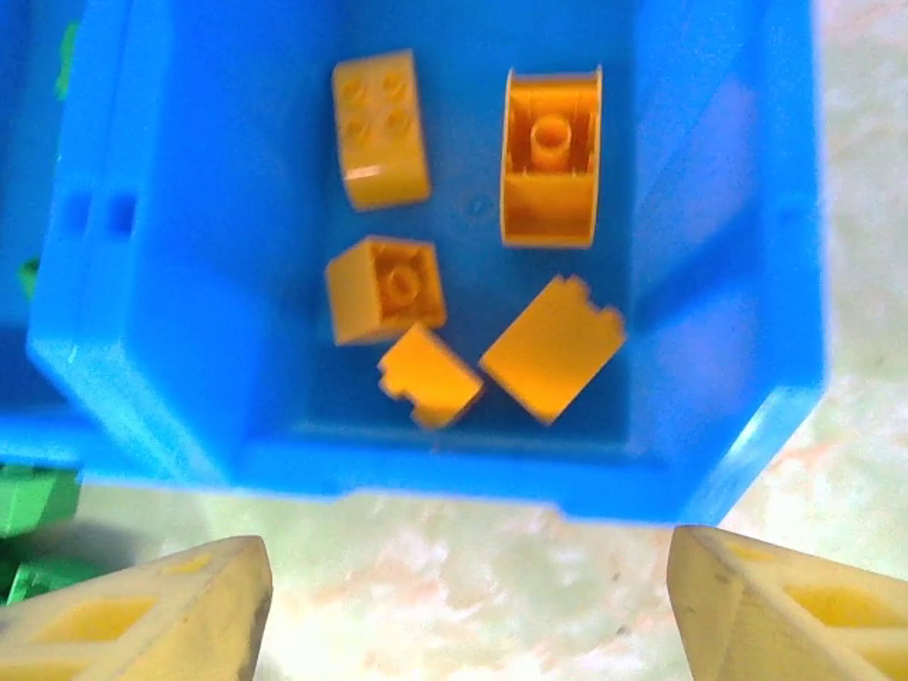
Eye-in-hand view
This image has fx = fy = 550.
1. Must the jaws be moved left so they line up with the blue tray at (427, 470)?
yes
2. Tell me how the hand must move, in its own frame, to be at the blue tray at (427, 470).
left by 1.1 centimeters, down by 3.1 centimeters, forward by 6.3 centimeters
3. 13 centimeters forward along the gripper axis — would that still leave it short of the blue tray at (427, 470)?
no
